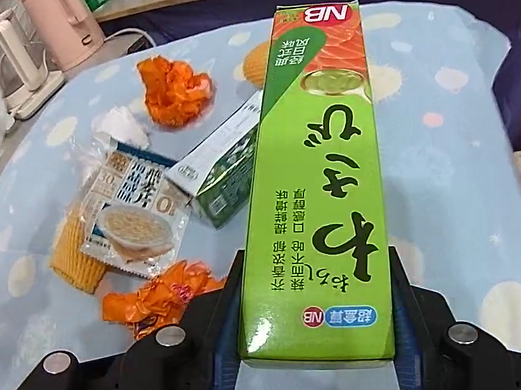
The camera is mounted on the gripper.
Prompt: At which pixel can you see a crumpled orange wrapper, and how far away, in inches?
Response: <164, 300>, 9.1 inches

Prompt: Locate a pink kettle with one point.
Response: <60, 20>

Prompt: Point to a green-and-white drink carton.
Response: <221, 177>

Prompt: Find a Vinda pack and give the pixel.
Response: The camera can't see the Vinda pack from here.

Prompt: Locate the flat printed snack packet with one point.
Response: <132, 212>

